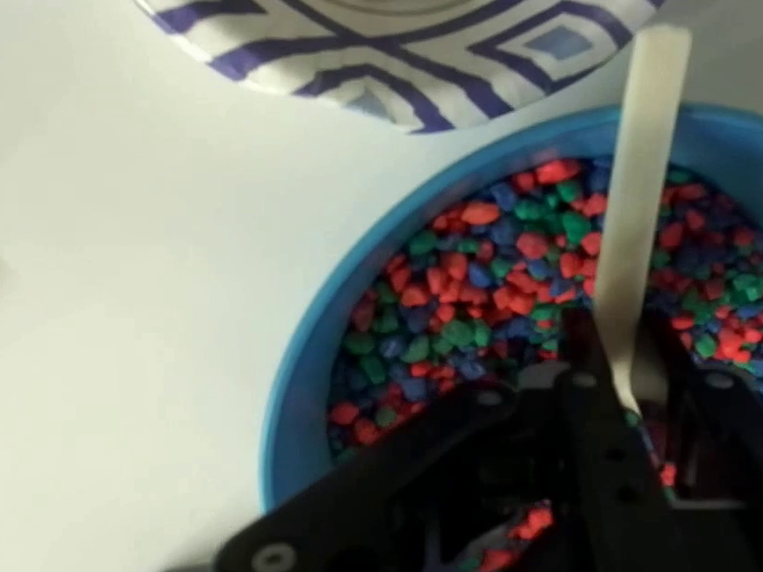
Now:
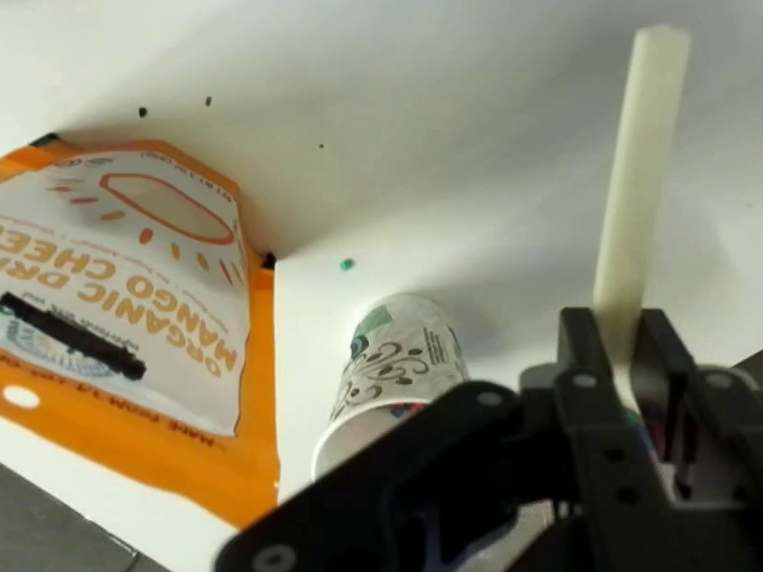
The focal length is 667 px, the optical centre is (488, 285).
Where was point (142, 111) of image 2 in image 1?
out of view
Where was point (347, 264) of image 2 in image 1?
out of view
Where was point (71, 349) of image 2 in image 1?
out of view
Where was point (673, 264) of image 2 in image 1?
out of view
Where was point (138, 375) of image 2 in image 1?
out of view
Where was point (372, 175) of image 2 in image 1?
out of view
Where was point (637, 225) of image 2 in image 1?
moved
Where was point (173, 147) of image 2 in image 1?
out of view
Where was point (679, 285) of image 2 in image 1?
out of view
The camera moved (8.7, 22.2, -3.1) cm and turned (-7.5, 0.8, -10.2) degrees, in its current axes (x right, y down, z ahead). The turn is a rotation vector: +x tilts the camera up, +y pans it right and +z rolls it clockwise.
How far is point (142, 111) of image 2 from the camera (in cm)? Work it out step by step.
In image 1: out of view, so can't triangulate
Depth ≈ 32.6 cm
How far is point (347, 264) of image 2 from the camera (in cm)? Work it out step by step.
In image 1: out of view, so can't triangulate
Depth ≈ 38.0 cm
